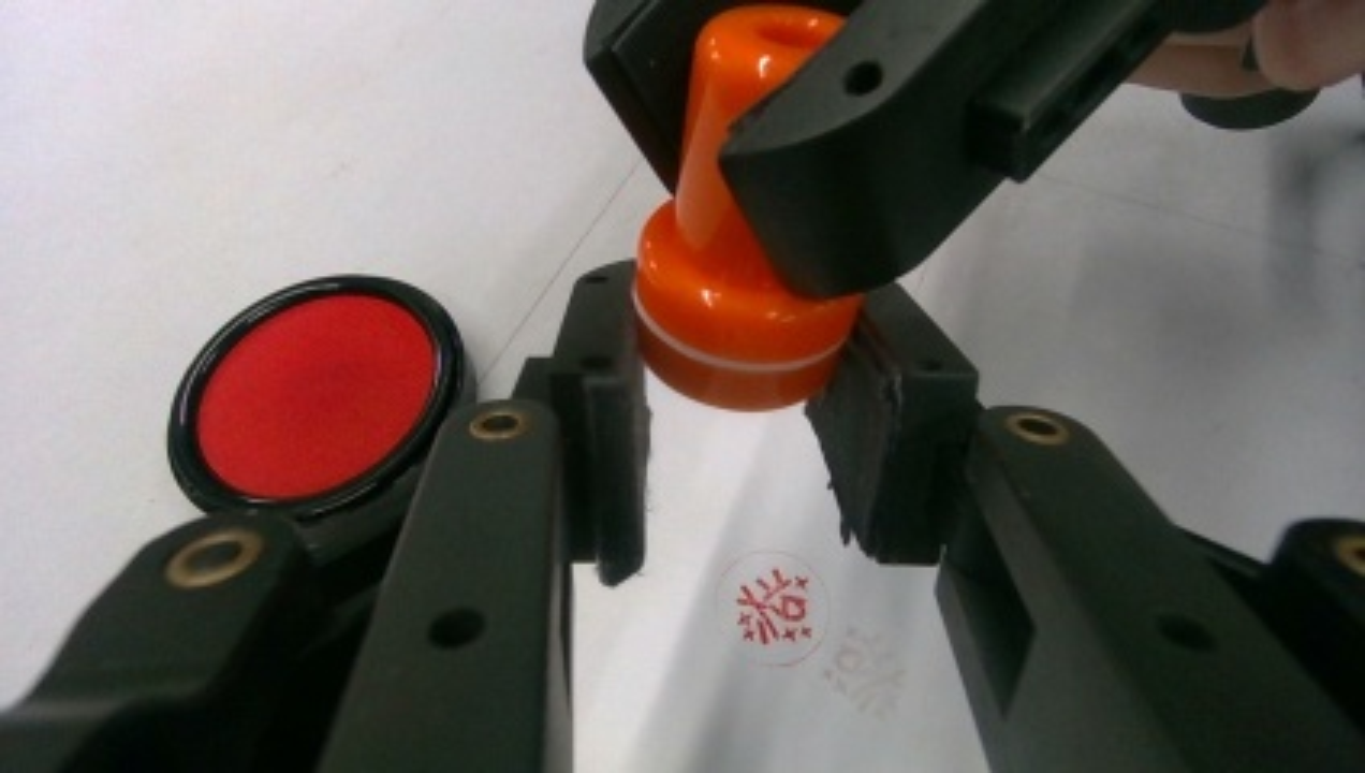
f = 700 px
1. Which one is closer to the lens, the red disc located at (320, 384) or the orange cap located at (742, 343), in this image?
orange cap
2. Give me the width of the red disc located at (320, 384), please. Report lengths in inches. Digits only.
2.2
